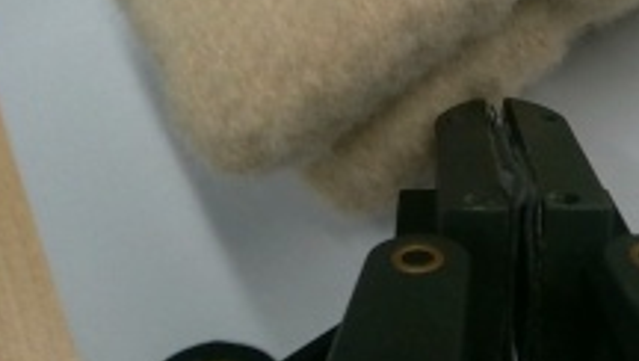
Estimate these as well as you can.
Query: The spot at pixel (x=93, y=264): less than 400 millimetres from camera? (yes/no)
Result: Yes
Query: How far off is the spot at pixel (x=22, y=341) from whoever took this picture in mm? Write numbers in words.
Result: One hundred fifty millimetres
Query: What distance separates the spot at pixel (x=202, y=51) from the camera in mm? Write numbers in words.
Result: One hundred thirteen millimetres
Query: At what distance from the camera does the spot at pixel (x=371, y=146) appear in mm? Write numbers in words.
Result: One hundred three millimetres
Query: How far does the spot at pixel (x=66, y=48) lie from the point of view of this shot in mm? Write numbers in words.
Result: One hundred seventy-one millimetres
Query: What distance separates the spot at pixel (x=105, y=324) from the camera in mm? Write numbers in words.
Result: One hundred thirty-eight millimetres
